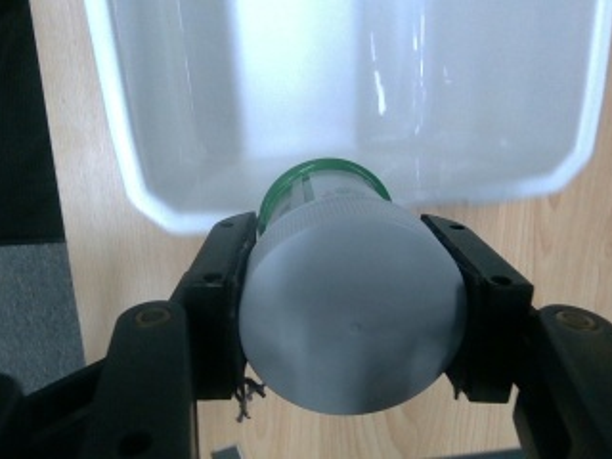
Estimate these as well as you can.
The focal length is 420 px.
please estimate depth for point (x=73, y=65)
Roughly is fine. Somewhere near 24 cm.
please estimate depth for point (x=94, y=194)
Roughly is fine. Somewhere near 26 cm.
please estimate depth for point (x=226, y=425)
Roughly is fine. Somewhere near 32 cm.
